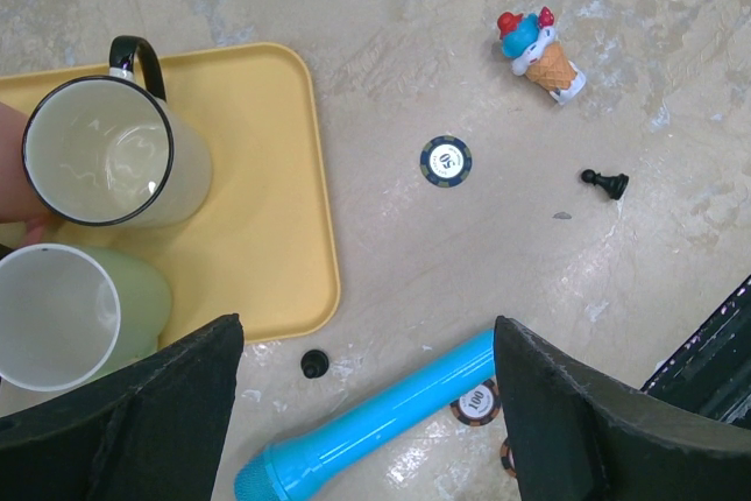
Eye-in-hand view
In the image, going from the blue microphone-like tube to the yellow tray at 243,259, is the direction up or down?
=> up
The yellow tray at 243,259 left of the hand?
=> yes
gripper needs to line up with the blue microphone-like tube — move left or right?
=> left
Would the gripper's fingertips be short of the yellow tray at 243,259 after a 9 cm push forward?
=> yes
